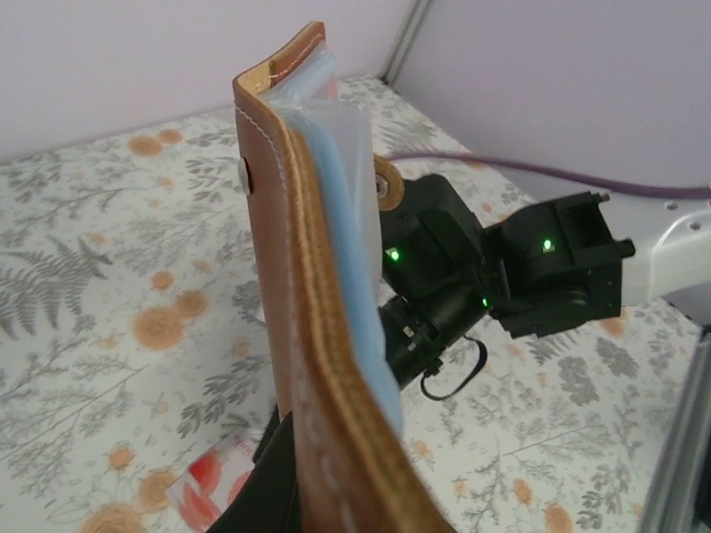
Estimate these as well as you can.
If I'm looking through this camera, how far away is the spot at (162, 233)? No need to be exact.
Approx. 50 cm
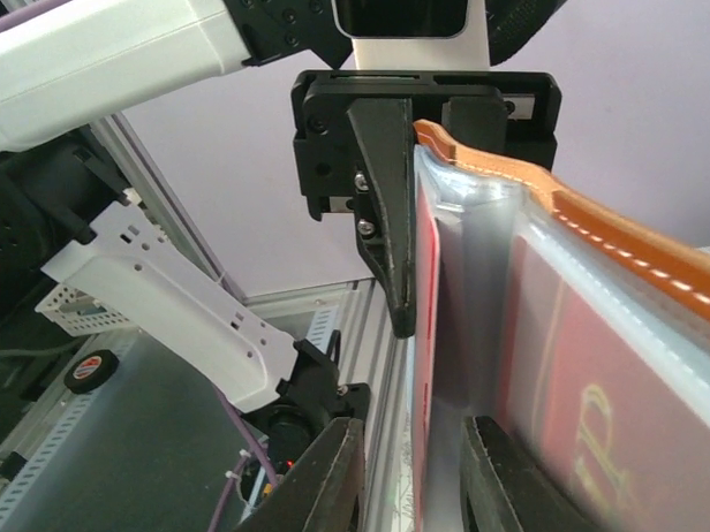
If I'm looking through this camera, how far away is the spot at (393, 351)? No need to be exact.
Approx. 64 cm
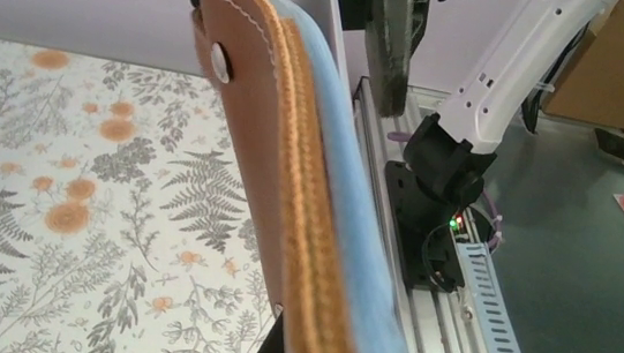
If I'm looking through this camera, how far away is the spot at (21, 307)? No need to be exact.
Approx. 44 cm
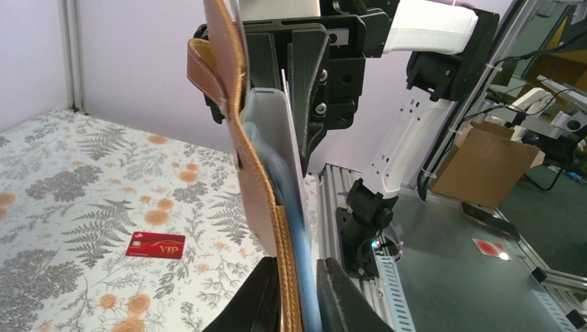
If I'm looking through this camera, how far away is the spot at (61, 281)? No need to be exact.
Approx. 41 cm
